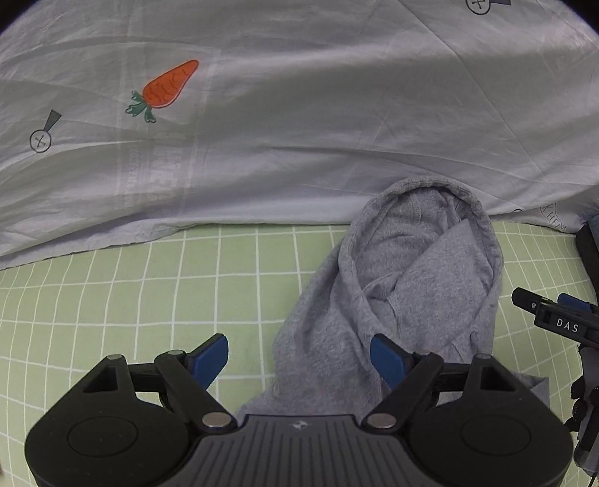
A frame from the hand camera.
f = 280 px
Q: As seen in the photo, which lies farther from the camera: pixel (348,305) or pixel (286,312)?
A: pixel (286,312)
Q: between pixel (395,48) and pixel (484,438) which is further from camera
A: pixel (395,48)
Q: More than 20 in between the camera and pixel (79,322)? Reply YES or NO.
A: NO
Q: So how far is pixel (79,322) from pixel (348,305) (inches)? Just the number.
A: 10.2
